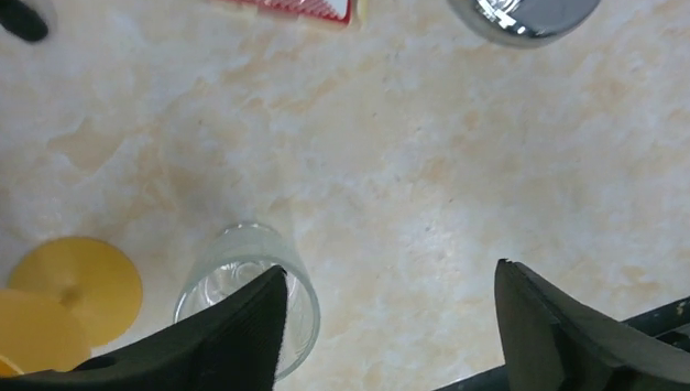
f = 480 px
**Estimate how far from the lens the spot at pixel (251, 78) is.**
~328 mm

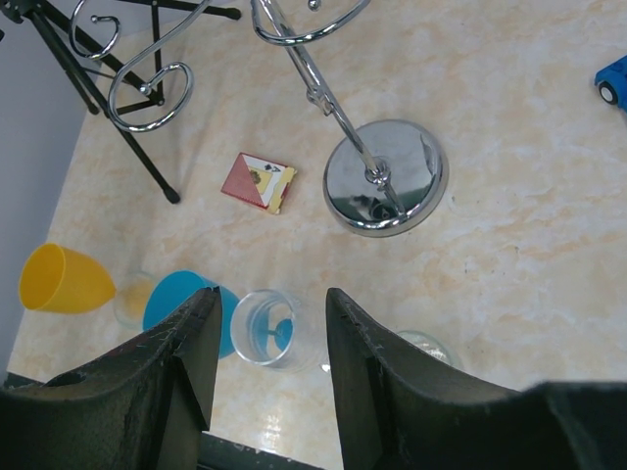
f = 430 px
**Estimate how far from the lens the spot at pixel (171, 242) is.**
~631 mm

